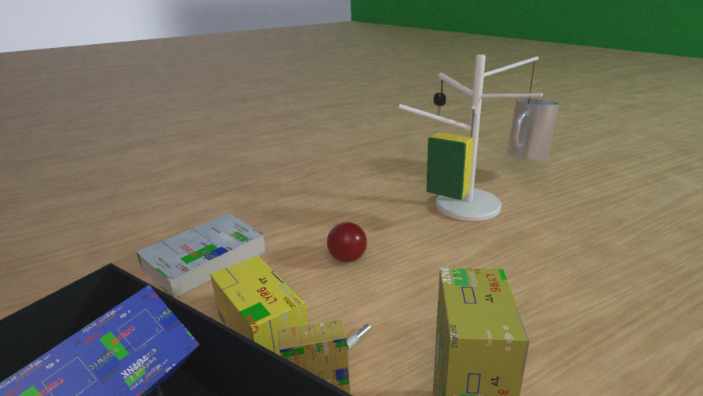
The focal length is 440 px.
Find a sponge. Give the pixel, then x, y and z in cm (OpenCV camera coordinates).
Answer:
(449, 165), at (16.5, -5.5, 74.3)

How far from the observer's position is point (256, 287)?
1.818ft

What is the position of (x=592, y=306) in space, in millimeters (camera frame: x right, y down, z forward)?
(335, 150, 609)

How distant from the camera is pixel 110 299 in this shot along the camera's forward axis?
0.545 meters

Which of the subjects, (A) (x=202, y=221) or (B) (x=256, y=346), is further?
(A) (x=202, y=221)

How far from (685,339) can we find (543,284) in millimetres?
175

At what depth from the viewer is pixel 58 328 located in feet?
1.641

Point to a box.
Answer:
(257, 302)

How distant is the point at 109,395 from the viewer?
309 millimetres

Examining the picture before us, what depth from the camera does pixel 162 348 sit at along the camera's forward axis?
1.118 ft

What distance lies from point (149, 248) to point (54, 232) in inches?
11.11

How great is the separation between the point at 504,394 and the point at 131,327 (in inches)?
11.89

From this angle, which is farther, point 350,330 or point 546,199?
point 546,199

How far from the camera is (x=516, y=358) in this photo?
342 mm

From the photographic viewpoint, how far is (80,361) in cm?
31.0

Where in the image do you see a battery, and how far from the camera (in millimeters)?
[358,335], 564 millimeters

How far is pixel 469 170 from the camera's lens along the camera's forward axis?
0.756 m

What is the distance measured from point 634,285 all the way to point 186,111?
5.038ft

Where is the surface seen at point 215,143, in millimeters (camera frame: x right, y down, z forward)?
(-407, -163, 1313)

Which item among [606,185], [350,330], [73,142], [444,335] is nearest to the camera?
[444,335]
